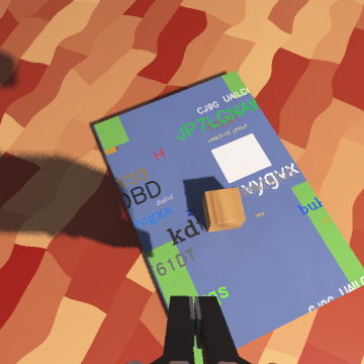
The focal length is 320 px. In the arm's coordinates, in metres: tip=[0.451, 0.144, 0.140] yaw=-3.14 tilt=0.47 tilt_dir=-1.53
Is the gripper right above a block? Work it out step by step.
Block: pixel (223, 209)
Spot straight below the gripper: (189, 309)
Offset right in the image ≈ 0.022 m
Offset up in the image ≈ 0.063 m
Image right, in the arm's axes = (cos(yaw), sin(yaw)) = (cos(-3.14), sin(-3.14)) = (-1.000, -0.002)
Image up, in the arm's axes = (-sin(yaw), cos(yaw)) = (0.002, -1.000)
Move = offset right × image right + offset up × image up = 0.022 × (-1.000, -0.002) + 0.063 × (0.002, -1.000) = (-0.022, -0.063) m
New position = tip + move = (0.451, 0.144) + (-0.022, -0.063) = (0.429, 0.081) m
Distance to move = √((-0.022)² + (-0.063)²) = 0.067 m
Lined up (within 0.02 m)? 0.067 ≥ 0.02, so no
